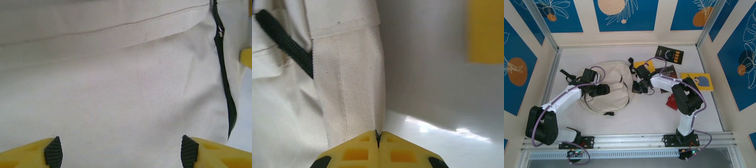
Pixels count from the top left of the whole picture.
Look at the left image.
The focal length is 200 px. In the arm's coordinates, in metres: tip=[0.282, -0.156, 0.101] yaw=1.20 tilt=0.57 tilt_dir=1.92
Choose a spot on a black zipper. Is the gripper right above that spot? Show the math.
Black zipper: pixel (222, 70)
Where the gripper would land: (81, 110)
Offset right in the image ≈ 0.156 m
Offset up in the image ≈ 0.026 m
Image right, in the arm's axes = (cos(yaw), sin(yaw)) = (cos(1.20), sin(1.20)) = (0.362, 0.932)
Image up, in the arm's axes = (-sin(yaw), cos(yaw)) = (-0.932, 0.362)
Move = offset right · image right + offset up · image up = 0.156 · (0.362, 0.932) + 0.026 · (-0.932, 0.362) = (0.032, 0.155) m
Target = tip + move = (0.282, -0.156) + (0.032, 0.155) = (0.314, -0.001) m
Distance to move = √(0.032² + 0.155²) = 0.158 m
Lined up (within 0.02 m)? 0.158 ≥ 0.02, so no
